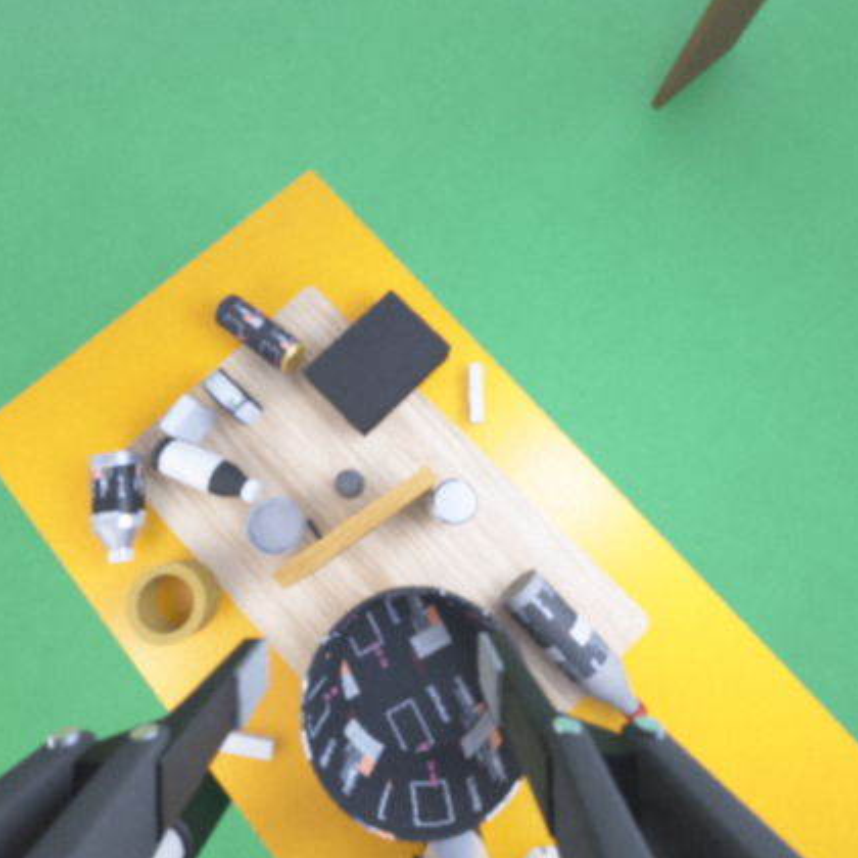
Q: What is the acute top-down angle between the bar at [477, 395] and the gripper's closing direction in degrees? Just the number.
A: 89
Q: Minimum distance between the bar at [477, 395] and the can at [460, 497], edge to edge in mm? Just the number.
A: 97
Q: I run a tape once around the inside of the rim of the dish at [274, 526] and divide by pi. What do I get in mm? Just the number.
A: 76
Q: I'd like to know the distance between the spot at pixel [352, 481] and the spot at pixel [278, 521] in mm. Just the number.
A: 127
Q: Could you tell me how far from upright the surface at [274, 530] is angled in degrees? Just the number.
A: 90
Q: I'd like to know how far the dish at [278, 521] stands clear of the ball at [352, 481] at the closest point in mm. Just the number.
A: 57
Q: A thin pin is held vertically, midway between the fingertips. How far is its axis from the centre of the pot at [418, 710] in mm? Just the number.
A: 160
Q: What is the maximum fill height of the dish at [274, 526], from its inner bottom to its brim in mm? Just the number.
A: 16
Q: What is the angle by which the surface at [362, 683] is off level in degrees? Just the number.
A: 0
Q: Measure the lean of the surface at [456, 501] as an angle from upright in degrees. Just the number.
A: 90
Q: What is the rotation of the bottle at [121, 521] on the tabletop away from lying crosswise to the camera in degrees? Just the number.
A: 81
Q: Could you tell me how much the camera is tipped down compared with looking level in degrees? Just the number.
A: 78
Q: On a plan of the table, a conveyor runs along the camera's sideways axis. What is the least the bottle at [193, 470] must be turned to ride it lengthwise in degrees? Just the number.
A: 22
